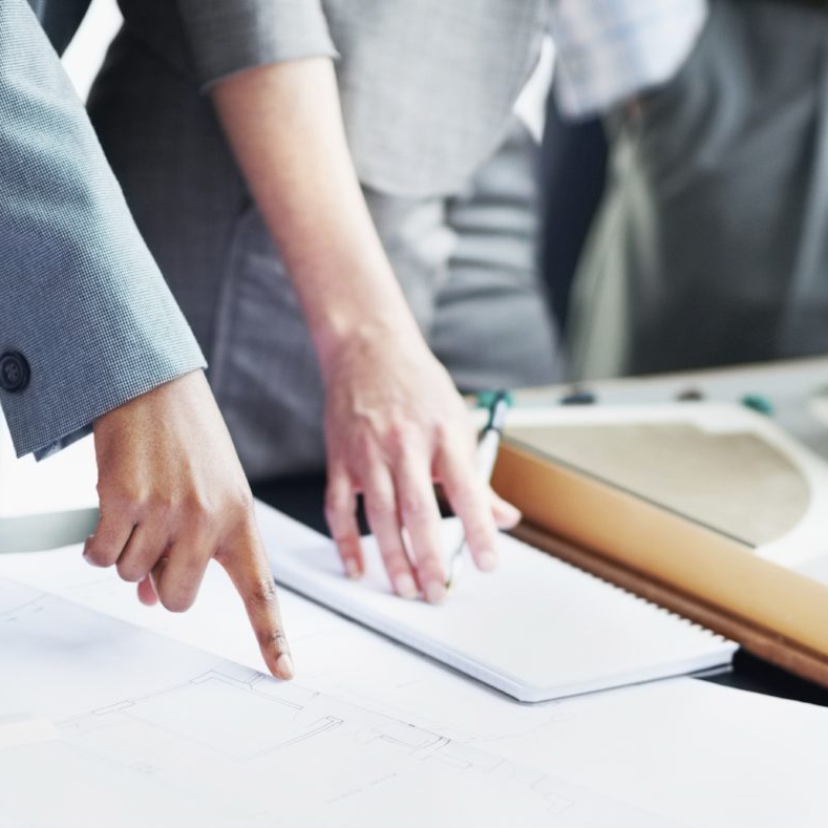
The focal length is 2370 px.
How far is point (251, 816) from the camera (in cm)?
110.3
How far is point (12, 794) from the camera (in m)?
1.103
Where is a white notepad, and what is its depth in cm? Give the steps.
Pixel: (505, 617)
Edges: (270, 560), (726, 663)
Size in the image = √((726 − 270)² + (663 − 560)²) = 467 px
Real size ≈ 26.2 cm
Depth = focal length × real size ÷ size in the image = 2370 × 26.2 ÷ 467 = 133.0 cm
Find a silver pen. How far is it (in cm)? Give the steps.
Pixel: (483, 470)
Edges: (447, 587), (504, 391)
Size in the image = √((504 − 447)² + (587 − 391)²) = 204 px
Real size ≈ 12.6 cm
Depth = focal length × real size ÷ size in the image = 2370 × 12.6 ÷ 204 = 146.4 cm
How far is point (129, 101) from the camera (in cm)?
158.6
